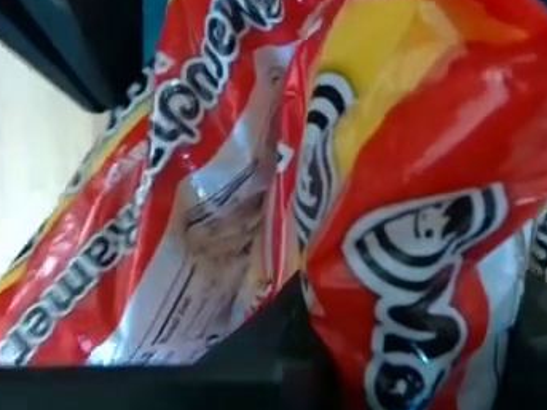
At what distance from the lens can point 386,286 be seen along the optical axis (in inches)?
2.60

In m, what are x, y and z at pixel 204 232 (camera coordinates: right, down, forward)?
(-0.013, 0.005, 0.108)

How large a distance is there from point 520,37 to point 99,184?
0.082 metres

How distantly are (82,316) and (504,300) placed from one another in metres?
0.076

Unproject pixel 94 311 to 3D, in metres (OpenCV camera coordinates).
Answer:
(-0.033, 0.020, 0.103)

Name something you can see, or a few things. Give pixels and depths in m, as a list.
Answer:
- red-and-yellow packet (437, 160): 0.061 m

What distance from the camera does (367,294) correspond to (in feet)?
0.218

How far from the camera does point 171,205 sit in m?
0.105

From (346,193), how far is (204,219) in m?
0.047

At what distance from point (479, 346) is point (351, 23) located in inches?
1.90

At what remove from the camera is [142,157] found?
0.355ft

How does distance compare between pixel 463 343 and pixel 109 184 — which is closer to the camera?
pixel 463 343

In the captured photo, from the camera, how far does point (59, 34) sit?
114 mm

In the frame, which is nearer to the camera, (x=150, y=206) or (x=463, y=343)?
(x=463, y=343)

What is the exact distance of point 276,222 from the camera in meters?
0.102

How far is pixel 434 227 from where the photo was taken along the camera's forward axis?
64mm

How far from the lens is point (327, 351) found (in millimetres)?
64

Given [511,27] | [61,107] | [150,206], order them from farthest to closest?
[61,107]
[150,206]
[511,27]
